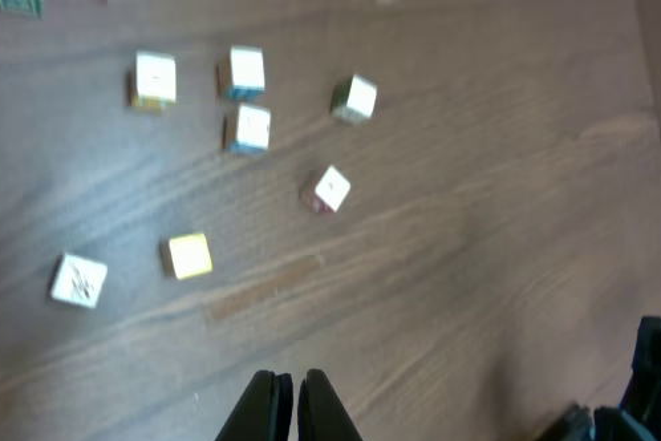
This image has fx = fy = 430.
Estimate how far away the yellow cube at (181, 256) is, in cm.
33.2
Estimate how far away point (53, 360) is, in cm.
31.8
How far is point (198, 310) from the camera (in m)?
0.369
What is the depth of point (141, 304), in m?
0.347
